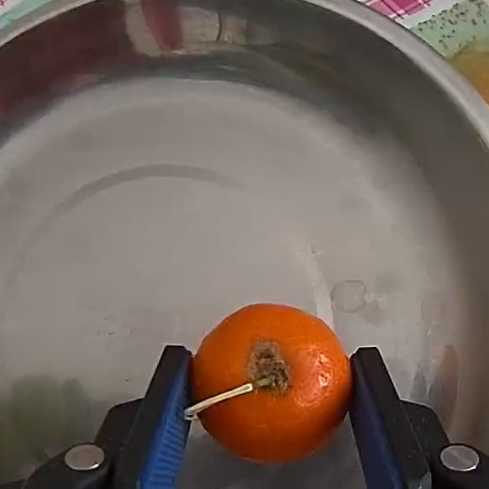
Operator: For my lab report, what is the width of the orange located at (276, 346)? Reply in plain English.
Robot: The orange located at (276, 346) measures 34 millimetres across.
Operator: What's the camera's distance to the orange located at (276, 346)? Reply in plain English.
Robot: The depth of the orange located at (276, 346) is 107 millimetres.
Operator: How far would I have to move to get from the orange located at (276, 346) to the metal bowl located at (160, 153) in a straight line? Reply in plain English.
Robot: From the orange located at (276, 346) to the metal bowl located at (160, 153) it is 94 millimetres.
